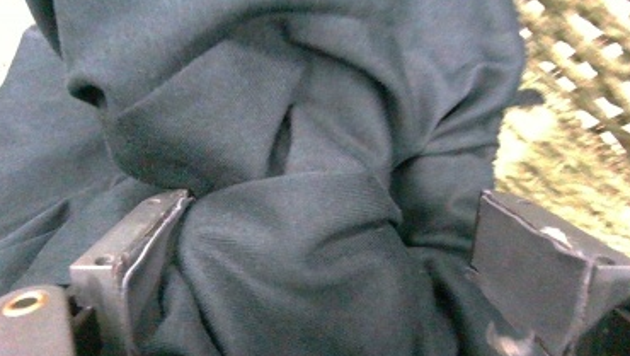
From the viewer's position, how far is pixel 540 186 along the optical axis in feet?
0.50

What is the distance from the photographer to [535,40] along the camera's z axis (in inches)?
5.82

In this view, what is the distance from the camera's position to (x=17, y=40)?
0.16 metres

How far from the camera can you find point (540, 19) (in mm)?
133

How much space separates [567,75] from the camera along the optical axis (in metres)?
0.15

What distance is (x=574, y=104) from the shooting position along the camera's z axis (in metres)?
0.16

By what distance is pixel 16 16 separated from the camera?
0.16 metres

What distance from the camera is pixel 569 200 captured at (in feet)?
0.50

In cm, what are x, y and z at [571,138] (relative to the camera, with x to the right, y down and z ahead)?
(10.6, -1.6, 15.5)

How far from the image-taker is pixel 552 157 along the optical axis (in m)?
0.15

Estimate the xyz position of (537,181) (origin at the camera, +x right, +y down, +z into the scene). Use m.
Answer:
(0.091, 0.001, 0.153)

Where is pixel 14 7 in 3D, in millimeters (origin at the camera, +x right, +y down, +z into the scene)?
(-134, -76, 161)

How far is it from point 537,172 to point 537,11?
62 millimetres

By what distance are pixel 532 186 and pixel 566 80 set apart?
0.04 m
